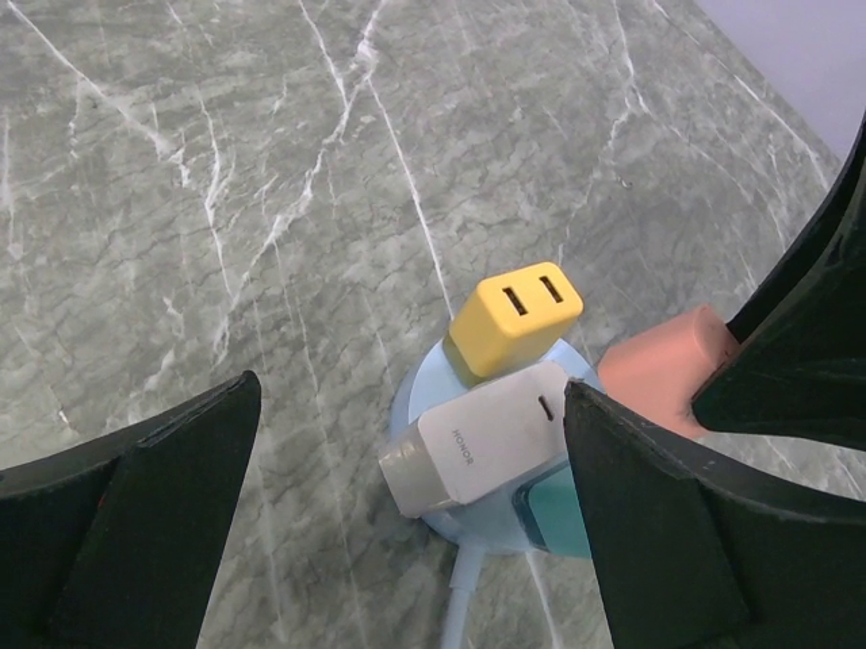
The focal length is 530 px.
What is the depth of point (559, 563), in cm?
23.8
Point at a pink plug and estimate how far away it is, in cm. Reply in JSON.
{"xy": [654, 372], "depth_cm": 18.7}
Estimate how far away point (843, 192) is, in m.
0.151
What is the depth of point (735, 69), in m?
0.476
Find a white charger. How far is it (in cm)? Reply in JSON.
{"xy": [485, 438], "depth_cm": 15.6}
